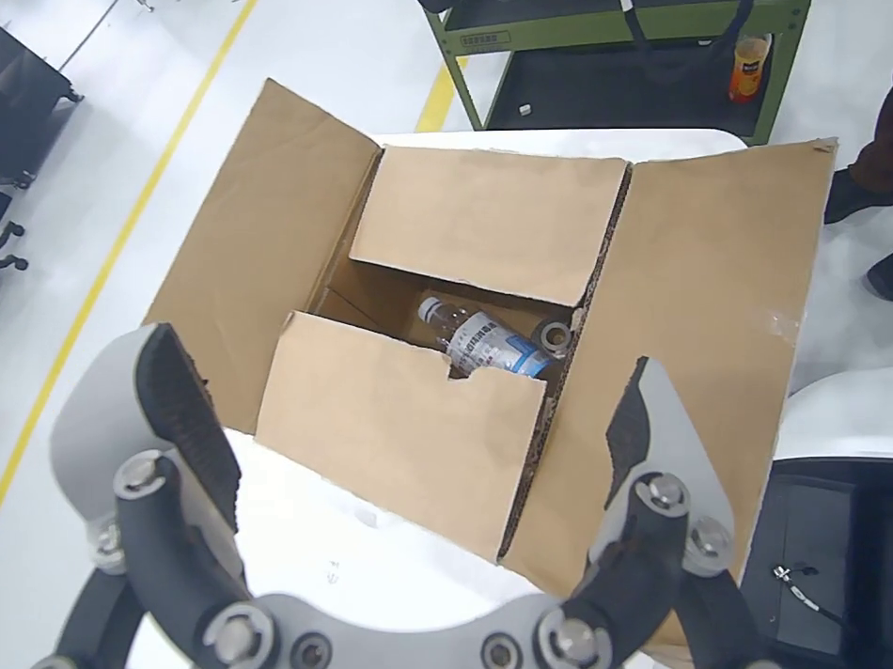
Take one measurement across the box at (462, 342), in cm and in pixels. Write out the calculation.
Physical size: about 43.7 cm
Edges: (150, 309), (787, 378)
Size in the image = sqrt((787 - 150)^2 + (378 - 309)^2) = 641 px
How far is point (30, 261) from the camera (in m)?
2.426
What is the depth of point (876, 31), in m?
1.010
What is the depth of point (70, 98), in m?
2.939
